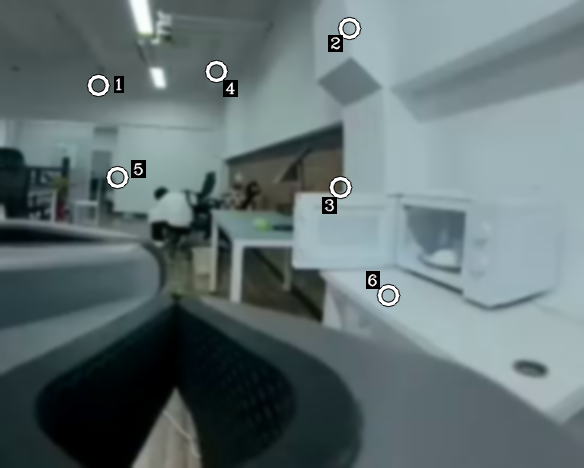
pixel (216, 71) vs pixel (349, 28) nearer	pixel (349, 28)
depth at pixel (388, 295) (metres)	0.93
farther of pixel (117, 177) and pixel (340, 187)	pixel (117, 177)
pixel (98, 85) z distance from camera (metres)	4.04
